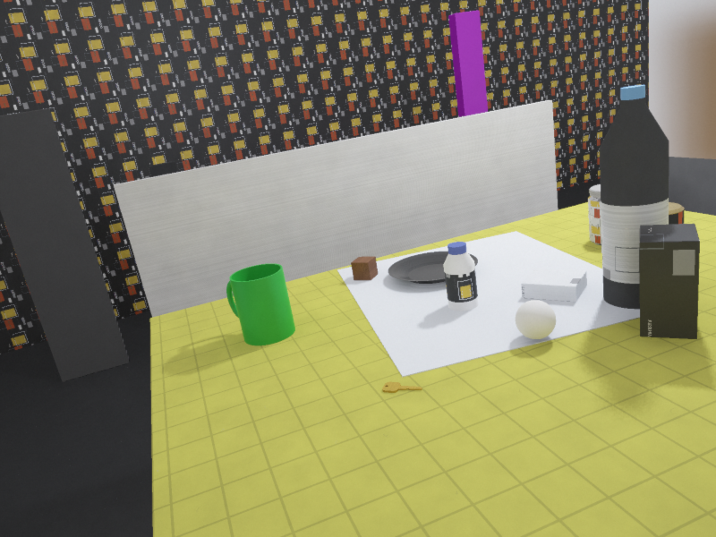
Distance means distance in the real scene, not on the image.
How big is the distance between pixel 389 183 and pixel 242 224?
396 mm

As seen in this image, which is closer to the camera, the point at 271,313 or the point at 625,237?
the point at 625,237

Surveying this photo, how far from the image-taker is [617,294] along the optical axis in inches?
32.45

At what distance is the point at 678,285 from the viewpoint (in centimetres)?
69.3

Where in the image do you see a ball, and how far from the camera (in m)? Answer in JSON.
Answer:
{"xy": [535, 319], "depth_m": 0.747}

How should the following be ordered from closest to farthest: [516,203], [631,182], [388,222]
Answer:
[631,182]
[388,222]
[516,203]

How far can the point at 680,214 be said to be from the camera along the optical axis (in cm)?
84.1

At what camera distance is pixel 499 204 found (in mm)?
1585

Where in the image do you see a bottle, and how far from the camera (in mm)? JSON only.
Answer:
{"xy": [460, 278], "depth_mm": 890}

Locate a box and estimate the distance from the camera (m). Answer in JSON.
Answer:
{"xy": [669, 280], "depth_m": 0.696}

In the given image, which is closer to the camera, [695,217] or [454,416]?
[454,416]

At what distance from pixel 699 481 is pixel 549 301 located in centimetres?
42.7

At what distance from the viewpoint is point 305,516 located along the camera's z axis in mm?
520

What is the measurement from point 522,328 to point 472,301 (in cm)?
15.2

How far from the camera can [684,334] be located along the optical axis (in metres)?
0.710

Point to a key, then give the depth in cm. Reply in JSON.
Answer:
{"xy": [397, 387], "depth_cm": 71.0}

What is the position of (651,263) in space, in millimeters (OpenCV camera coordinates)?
(368, -6, 699)

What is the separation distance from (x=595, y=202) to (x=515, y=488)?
73.1 centimetres

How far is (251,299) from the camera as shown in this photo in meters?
0.883

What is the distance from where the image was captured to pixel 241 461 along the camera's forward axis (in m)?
0.618

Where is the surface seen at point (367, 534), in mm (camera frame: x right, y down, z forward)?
(8, 233, 487)
